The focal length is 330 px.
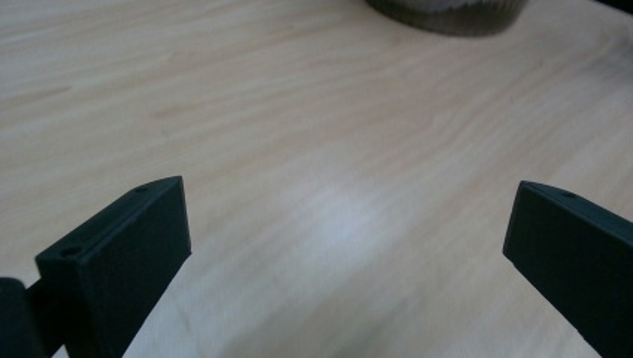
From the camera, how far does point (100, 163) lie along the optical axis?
0.169 m

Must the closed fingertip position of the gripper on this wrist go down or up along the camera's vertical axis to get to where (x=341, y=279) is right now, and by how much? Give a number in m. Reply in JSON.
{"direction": "down", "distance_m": 0.036}

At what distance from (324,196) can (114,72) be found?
17.3 cm

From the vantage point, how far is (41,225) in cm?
14.3

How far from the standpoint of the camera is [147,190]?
0.259 ft

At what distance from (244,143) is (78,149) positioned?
88 mm

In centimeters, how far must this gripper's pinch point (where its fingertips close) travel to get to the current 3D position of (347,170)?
6.9

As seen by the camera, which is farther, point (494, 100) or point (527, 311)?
point (494, 100)

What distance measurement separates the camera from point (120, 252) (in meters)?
0.062

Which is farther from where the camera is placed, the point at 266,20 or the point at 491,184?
the point at 266,20

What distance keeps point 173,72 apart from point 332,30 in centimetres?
14.2

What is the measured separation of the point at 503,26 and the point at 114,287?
382 mm

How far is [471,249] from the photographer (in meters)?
0.155

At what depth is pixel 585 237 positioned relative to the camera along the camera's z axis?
68mm

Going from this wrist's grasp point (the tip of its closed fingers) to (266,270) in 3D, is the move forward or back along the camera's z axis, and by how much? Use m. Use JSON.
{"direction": "forward", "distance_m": 0.026}

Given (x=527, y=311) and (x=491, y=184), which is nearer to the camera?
(x=527, y=311)

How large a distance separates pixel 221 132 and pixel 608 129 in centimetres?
26.7

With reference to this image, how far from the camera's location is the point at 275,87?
0.741ft

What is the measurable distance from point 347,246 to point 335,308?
2.9 centimetres

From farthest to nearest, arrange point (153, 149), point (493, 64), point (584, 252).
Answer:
point (493, 64), point (153, 149), point (584, 252)

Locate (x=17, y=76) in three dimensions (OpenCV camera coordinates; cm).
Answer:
(-19.4, -6.7, 20.9)

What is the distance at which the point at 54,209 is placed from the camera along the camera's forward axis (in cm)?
14.9

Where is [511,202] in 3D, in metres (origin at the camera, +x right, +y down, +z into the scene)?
(0.107, 0.012, 0.176)

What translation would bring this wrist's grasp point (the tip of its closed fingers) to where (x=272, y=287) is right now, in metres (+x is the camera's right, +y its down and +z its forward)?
(-0.028, 0.038, 0.022)

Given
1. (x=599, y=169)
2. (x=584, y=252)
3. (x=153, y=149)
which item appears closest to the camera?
(x=584, y=252)

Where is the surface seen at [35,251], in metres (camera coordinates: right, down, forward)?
(-0.119, 0.030, 0.136)

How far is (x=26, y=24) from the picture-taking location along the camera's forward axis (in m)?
0.250
